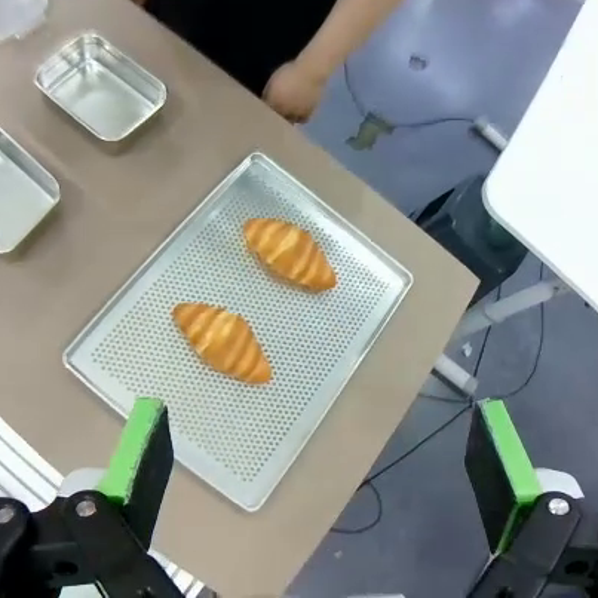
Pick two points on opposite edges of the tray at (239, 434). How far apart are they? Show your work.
Real size ~ 30.8 cm
Edges: (154, 253), (334, 399)
Size in the image = sqrt((334 - 154)**2 + (399 - 253)**2) = 232 px
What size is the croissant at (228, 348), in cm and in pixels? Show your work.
Real size ~ 12.2 cm
Edges: (197, 303), (253, 384)
Size in the image = sqrt((253 - 197)**2 + (384 - 303)**2) = 98 px
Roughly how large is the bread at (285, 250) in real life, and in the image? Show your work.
Real size ~ 13.6 cm
Edges: (243, 229), (334, 275)
Size in the image = sqrt((334 - 243)**2 + (275 - 229)**2) = 102 px
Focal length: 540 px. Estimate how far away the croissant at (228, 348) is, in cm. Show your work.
Distance = focal length * real size / size in the image = 540 * 12.2 / 98 = 67.2 cm
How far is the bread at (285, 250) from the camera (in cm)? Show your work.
Distance = focal length * real size / size in the image = 540 * 13.6 / 102 = 72.0 cm
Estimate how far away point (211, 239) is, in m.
0.726
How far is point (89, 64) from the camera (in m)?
0.750
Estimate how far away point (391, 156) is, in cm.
200.0
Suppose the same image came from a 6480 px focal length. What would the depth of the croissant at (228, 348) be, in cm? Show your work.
Distance = focal length * real size / size in the image = 6480 * 12.2 / 98 = 806.7 cm
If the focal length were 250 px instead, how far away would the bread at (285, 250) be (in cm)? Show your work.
Distance = focal length * real size / size in the image = 250 * 13.6 / 102 = 33.3 cm
